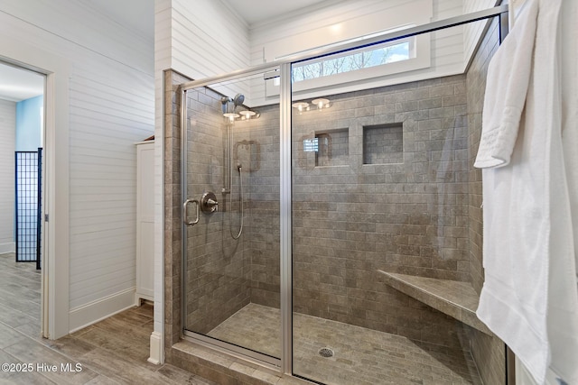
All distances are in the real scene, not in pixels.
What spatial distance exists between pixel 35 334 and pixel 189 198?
5.95 ft

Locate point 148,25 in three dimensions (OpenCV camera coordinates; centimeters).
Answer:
(-158, -188, 285)

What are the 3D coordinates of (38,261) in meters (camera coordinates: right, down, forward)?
(-3.98, 1.09, 4.02)

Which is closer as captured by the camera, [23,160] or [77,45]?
[77,45]

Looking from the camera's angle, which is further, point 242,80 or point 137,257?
point 137,257

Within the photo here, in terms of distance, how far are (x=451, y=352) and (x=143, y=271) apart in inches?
114

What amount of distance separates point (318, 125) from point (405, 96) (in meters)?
0.72

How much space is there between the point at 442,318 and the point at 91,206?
3185mm

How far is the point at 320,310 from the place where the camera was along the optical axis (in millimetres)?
2107

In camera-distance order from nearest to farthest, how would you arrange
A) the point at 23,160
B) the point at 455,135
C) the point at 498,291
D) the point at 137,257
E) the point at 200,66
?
the point at 498,291 → the point at 455,135 → the point at 200,66 → the point at 137,257 → the point at 23,160

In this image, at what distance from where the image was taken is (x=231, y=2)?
244 cm

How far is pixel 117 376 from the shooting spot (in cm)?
169

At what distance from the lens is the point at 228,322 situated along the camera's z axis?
2002 mm

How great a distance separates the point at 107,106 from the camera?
262cm

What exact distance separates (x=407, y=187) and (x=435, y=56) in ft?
3.34

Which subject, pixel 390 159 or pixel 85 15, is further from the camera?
pixel 85 15

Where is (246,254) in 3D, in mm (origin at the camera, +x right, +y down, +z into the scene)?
(-350, 509, 2068)

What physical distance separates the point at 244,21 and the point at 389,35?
187 centimetres

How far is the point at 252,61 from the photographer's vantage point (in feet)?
9.41

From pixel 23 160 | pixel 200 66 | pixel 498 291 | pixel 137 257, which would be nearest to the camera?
pixel 498 291

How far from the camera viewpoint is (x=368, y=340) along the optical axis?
6.51 feet

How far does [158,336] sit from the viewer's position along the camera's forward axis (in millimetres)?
1863

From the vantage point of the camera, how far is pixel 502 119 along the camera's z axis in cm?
81
